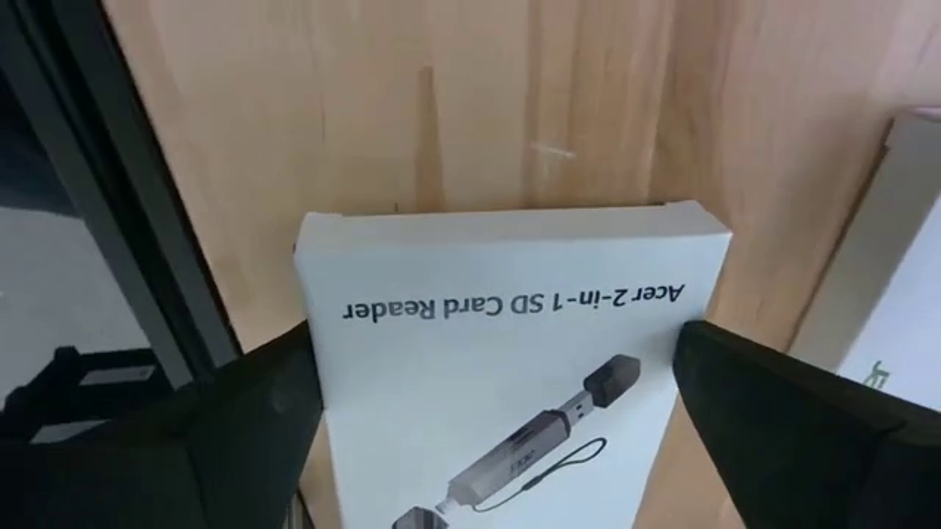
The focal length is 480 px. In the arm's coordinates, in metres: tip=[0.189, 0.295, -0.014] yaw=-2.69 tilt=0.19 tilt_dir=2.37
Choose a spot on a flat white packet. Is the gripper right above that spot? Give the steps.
Flat white packet: at (506, 360)
Where the gripper would land: (514, 345)
Gap right in the picture ≈ -0.003 m
Gap up in the picture ≈ 0.003 m
Picture right, in the arm's axes = (cos(yaw), sin(yaw)) = (cos(-2.69), sin(-2.69)) = (-0.900, -0.436)
Picture up, in the arm's axes = (-sin(yaw), cos(yaw)) = (0.436, -0.900)
Move = gap right * picture right + gap up * picture up = -0.003 * (-0.900, -0.436) + 0.003 * (0.436, -0.900) = (0.004, -0.001) m
Target = tip + move = (0.189, 0.295) + (0.004, -0.001) = (0.193, 0.294) m
Distance to move = sqrt(0.004^2 + (-0.001)^2) = 0.004 m
Lined up (within 0.02 m)? 0.004 < 0.02, so yes
